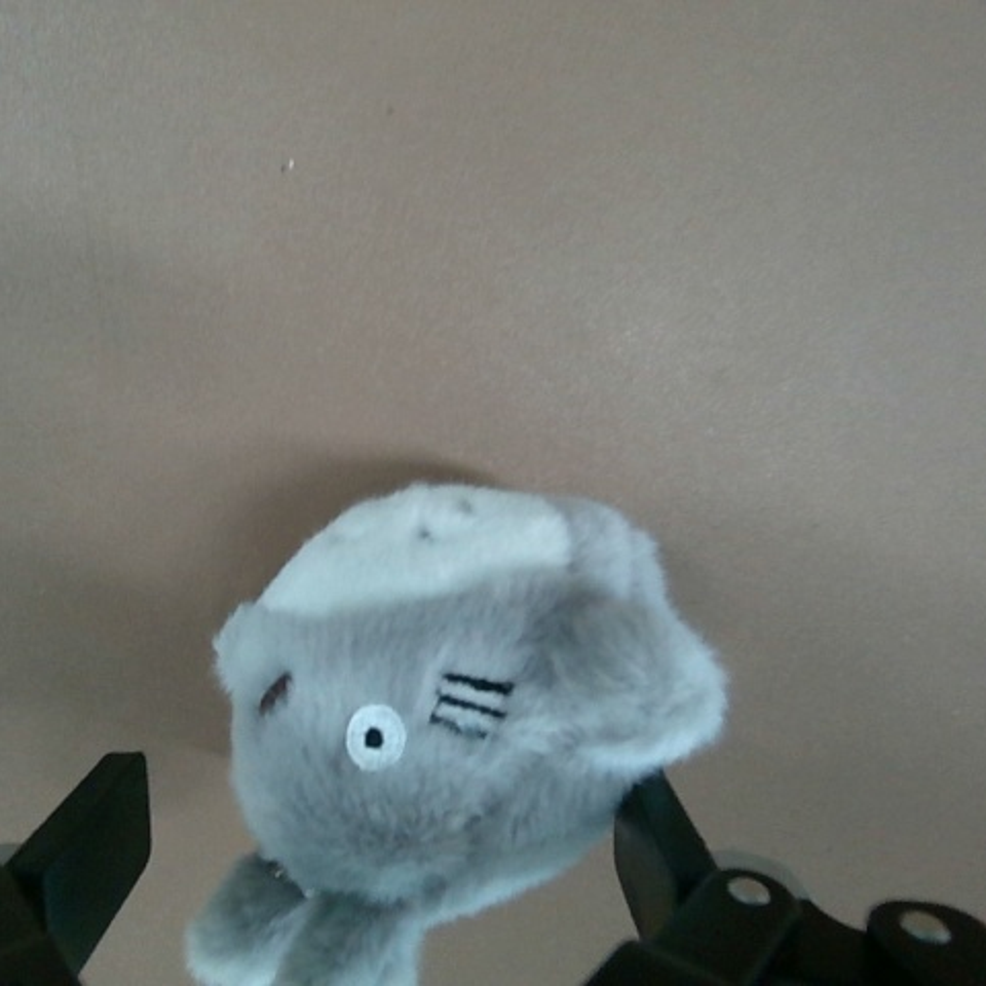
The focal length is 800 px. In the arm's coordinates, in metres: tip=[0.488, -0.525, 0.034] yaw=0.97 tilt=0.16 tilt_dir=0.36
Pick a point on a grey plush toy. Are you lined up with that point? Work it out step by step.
Grey plush toy: pixel (457, 709)
Where the gripper would land: (381, 802)
Offset right in the picture ≈ 0.012 m
Offset up in the picture ≈ 0.032 m
Picture right, in the arm's axes = (cos(yaw), sin(yaw)) = (cos(0.97), sin(0.97)) = (0.565, 0.825)
Picture up, in the arm's axes = (-sin(yaw), cos(yaw)) = (-0.825, 0.565)
Move = offset right × picture right + offset up × picture up = 0.012 × (0.565, 0.825) + 0.032 × (-0.825, 0.565) = (-0.020, 0.028) m
Target = tip + move = (0.488, -0.525) + (-0.020, 0.028) = (0.468, -0.497) m
Length of the move = √((-0.020)² + 0.028²) = 0.034 m
Lined up (within 0.02 m)? 0.034 ≥ 0.02, so no
